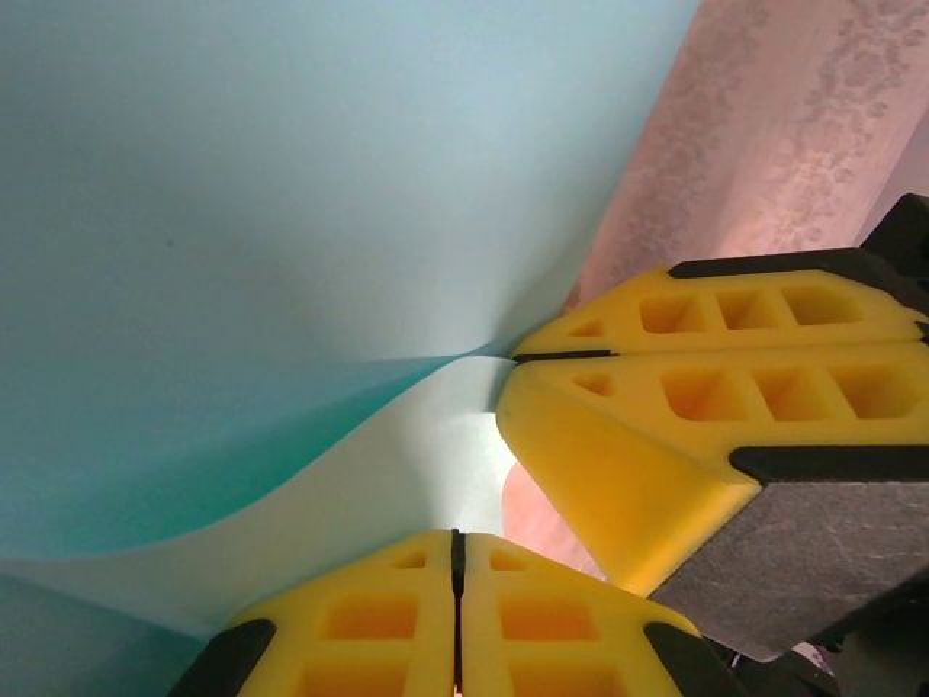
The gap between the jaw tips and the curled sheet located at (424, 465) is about 0.7 in.
